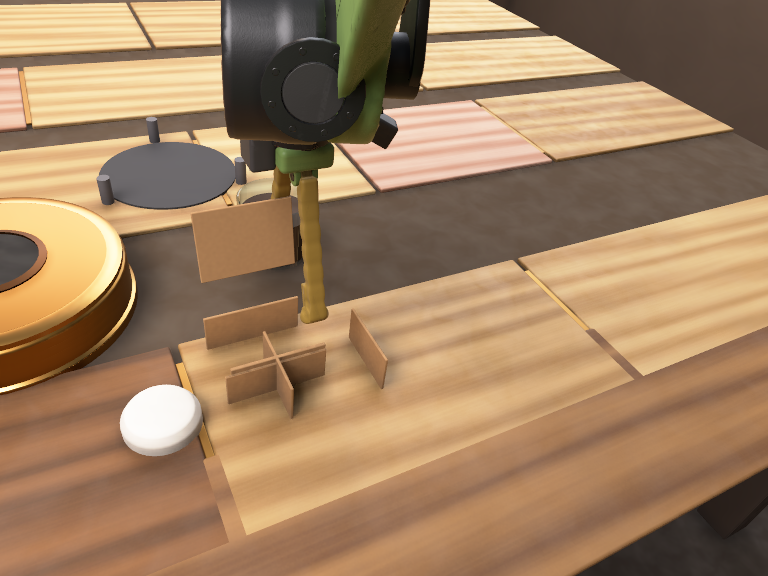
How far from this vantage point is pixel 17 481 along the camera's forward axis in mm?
485

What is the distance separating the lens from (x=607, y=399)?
62.5 cm

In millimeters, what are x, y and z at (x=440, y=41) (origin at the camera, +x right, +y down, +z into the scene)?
(143, -624, 1500)

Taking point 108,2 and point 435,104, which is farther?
point 108,2

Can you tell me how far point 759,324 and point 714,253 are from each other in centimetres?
15.1

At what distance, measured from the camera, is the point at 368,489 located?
515mm

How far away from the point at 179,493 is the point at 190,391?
11.1cm

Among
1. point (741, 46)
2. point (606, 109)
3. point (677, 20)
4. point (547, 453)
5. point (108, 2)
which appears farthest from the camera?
point (677, 20)

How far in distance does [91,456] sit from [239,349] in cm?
17.1

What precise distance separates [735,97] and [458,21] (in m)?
1.526

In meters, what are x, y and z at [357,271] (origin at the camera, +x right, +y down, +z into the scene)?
(-0.034, -0.021, 0.755)

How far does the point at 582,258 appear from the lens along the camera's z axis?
820 millimetres

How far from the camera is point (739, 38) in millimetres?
2410

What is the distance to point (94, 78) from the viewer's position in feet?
3.579

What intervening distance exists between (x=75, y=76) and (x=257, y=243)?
0.757 meters

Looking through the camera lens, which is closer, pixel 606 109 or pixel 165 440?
pixel 165 440

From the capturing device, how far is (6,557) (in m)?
0.440

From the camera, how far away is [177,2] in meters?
1.484

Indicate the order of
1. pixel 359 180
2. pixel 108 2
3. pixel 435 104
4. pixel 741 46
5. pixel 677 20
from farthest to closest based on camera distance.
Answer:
pixel 677 20 → pixel 741 46 → pixel 108 2 → pixel 435 104 → pixel 359 180

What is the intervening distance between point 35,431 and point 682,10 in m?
2.953

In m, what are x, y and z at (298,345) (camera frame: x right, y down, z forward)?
(-0.092, 0.062, 0.636)

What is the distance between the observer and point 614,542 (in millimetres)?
502

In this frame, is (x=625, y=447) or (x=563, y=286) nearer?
(x=625, y=447)
